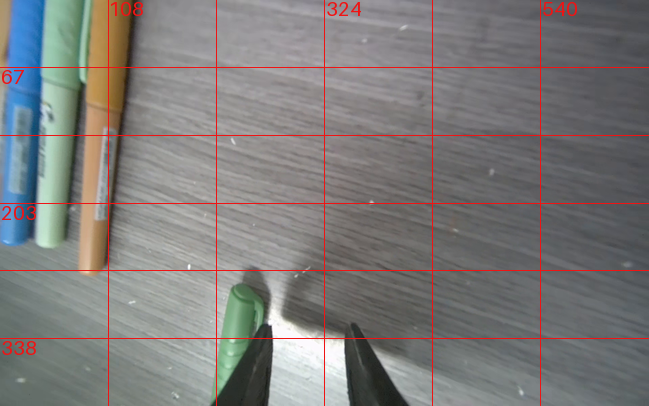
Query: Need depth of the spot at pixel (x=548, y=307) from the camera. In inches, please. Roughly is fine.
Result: 3
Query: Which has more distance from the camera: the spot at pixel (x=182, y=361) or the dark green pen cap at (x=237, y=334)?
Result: spot at pixel (x=182, y=361)
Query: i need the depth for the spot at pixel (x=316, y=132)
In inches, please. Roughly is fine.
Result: 4
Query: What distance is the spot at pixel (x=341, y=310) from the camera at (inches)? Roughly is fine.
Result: 4
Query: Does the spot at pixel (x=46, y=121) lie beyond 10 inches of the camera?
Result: No
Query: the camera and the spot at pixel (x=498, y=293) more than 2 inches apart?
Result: Yes
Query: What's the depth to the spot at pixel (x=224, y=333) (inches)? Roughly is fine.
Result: 4
